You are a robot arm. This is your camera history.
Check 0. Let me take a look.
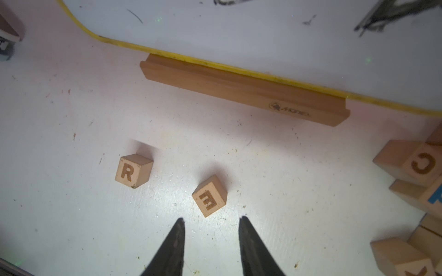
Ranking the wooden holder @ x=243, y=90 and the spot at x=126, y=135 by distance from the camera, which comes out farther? The spot at x=126, y=135
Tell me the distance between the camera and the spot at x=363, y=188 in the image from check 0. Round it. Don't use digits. Eighteen centimetres
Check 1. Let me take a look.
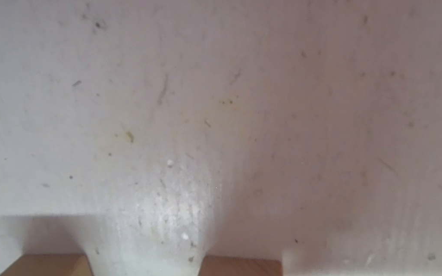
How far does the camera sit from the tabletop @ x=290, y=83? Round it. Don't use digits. Eight centimetres
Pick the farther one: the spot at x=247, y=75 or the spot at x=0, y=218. The spot at x=0, y=218
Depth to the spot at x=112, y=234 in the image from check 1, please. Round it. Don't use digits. Eleven centimetres
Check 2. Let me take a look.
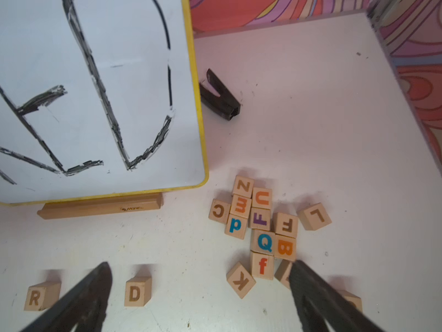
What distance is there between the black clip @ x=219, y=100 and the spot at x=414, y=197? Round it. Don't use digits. Thirty-six centimetres
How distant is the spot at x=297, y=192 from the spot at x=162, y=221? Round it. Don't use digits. Twenty-four centimetres
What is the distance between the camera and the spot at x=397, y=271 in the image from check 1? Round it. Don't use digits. Ten centimetres
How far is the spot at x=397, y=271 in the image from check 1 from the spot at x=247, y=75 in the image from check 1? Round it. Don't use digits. Eight centimetres
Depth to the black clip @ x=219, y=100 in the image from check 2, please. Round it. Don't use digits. Thirty-six centimetres
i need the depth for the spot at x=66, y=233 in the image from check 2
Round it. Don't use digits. Thirty-one centimetres
